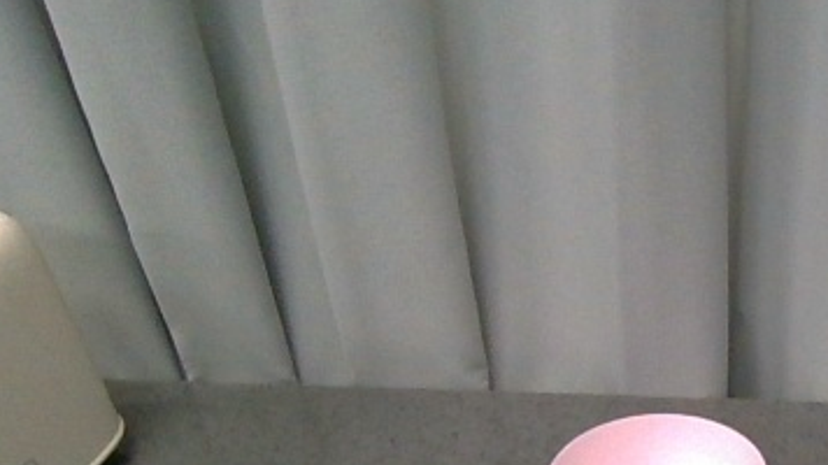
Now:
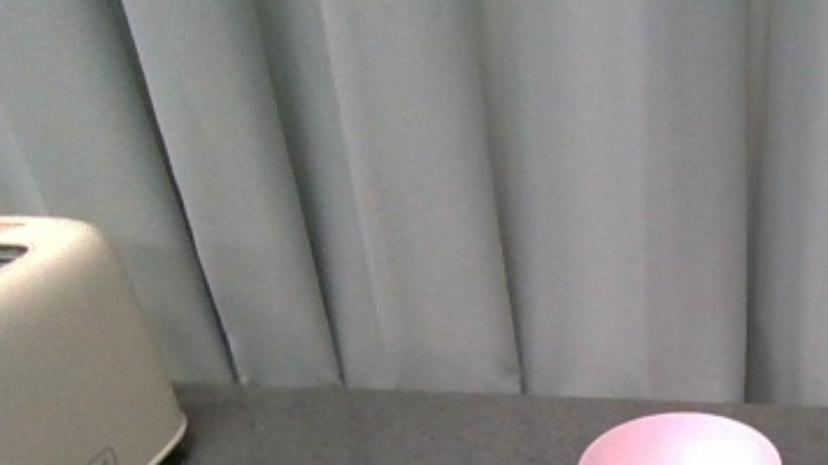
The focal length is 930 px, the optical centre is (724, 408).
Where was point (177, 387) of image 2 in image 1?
[115, 387]
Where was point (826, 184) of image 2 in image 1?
[813, 165]
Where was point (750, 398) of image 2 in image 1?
[733, 392]
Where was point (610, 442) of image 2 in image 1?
[580, 450]
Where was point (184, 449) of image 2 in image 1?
[123, 455]
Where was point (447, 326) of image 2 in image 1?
[407, 320]
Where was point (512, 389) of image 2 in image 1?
[479, 384]
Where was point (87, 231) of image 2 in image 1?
[0, 224]
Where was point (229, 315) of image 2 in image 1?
[170, 309]
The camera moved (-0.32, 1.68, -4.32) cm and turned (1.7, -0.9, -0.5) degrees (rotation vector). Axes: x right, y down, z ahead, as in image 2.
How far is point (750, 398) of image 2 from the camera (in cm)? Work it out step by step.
Same point in image 1: (733, 392)
Lens distortion: small
Corrected for the turn = (733, 392) rotated by (-1.7, 0.9, 0.5) degrees = (748, 420)
Parallax in y = 420 - 398 = 22 px
Pixels from centre = 420 - 408 = 12 px
Depth = (focal length * move down - pixels from centre * move ahead) / parallax = (930 * 1.68 - 12 * (-4.32)) / 22 = (1562.4 - (-51.84)) / 22 = 1614.24 / 22 = 73.4 cm
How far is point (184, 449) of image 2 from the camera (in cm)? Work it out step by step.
Same point in image 1: (123, 455)
Lens distortion: too large to triangulate
Depth by eye ≈ 64.9 cm
